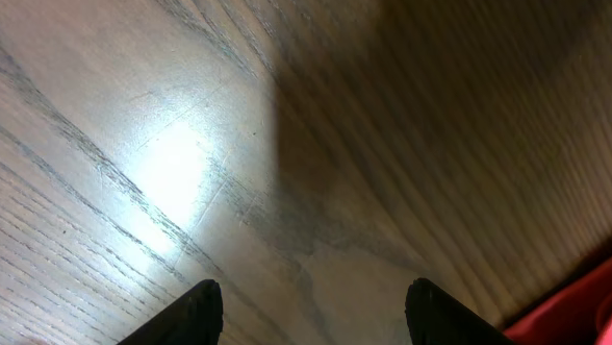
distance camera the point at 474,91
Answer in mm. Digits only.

132

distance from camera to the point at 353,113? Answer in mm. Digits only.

133

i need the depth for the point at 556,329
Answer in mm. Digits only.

175

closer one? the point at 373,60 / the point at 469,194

point at 373,60

